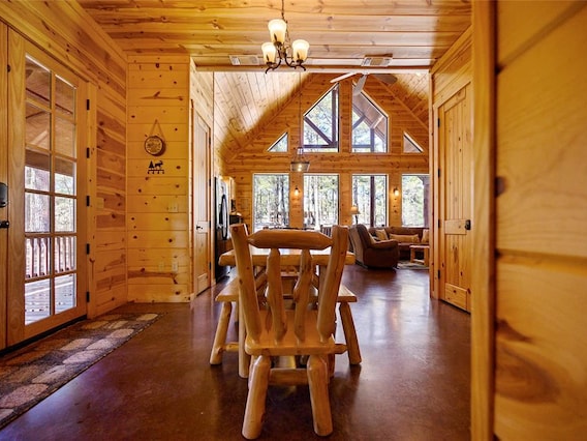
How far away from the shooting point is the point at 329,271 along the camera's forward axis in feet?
3.81

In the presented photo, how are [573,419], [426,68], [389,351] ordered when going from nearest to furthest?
[573,419] → [389,351] → [426,68]

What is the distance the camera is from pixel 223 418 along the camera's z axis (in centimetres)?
138

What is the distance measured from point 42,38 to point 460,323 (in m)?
4.14

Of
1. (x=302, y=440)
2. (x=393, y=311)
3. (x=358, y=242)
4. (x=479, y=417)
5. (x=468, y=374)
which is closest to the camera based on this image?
(x=479, y=417)

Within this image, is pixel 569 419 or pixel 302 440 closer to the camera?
pixel 569 419

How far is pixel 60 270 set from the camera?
2519 mm

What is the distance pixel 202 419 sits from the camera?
1.38m

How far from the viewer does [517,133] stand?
50 cm

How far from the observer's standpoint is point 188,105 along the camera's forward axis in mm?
3494

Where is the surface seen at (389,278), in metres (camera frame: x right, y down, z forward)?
(1.60, 0.98, 5.07)

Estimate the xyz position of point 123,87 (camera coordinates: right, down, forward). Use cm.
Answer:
(-192, -150, 341)

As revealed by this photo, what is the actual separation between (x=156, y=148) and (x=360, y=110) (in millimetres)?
7422

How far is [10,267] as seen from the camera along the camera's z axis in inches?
80.8

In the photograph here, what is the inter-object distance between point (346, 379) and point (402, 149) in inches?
338

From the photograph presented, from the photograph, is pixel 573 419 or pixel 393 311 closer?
pixel 573 419

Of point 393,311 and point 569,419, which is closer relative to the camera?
point 569,419

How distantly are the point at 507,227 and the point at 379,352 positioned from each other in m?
1.84

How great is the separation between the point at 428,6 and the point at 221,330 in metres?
3.32

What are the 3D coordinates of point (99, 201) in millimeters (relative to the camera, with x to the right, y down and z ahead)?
(-1913, -189, 2988)

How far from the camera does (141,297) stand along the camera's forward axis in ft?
11.3

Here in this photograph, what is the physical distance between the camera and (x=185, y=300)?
11.4 ft

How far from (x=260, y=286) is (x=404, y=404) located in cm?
102
